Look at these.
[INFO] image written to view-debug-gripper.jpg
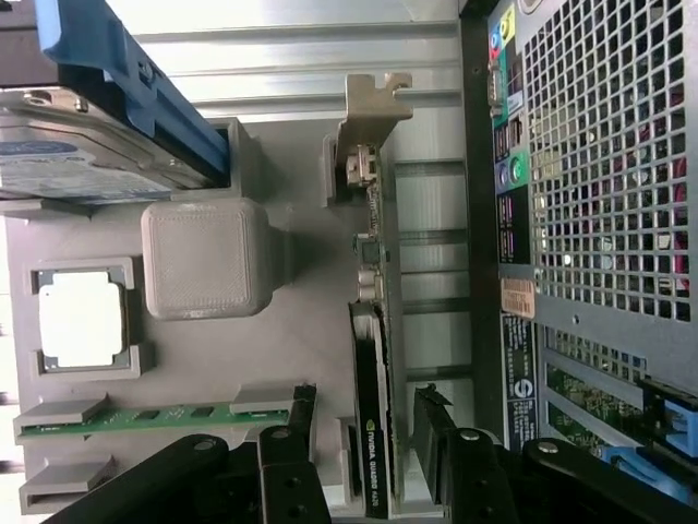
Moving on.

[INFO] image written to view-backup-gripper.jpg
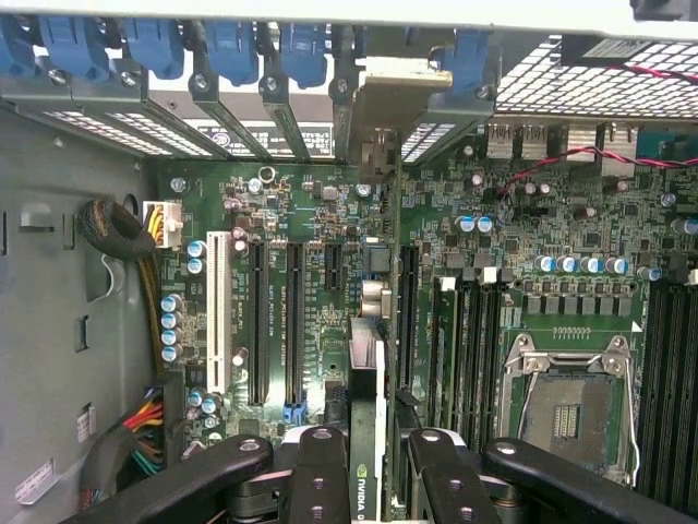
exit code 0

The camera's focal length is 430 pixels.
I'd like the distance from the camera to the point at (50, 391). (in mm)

159mm

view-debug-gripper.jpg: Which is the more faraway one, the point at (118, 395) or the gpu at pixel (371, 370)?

The point at (118, 395)

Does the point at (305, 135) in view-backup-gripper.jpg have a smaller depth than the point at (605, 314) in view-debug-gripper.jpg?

No

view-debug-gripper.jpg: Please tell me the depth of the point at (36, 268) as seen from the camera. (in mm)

229mm

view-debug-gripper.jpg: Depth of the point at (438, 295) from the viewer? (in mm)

249mm

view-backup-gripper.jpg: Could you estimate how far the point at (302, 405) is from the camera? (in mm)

240mm

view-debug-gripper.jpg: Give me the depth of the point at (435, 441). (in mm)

109mm

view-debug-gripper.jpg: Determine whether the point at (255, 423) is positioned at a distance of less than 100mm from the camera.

No

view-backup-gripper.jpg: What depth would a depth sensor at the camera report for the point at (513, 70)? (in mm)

145mm

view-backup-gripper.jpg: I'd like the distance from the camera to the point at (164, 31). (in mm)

108mm

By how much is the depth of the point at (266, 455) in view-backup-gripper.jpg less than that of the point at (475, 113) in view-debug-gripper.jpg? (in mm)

136mm

